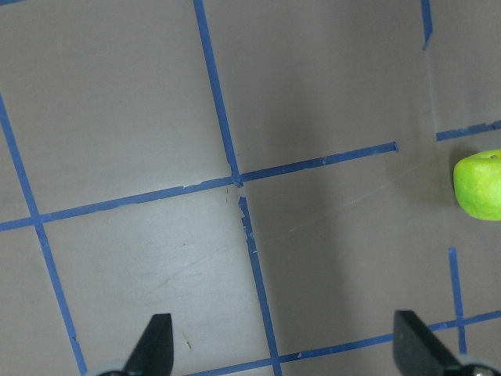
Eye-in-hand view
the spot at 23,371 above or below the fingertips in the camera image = below
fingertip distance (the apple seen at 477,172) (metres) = 0.33
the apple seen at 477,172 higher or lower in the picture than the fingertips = higher
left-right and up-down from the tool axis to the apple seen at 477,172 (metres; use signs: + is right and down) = (0.22, -0.05)
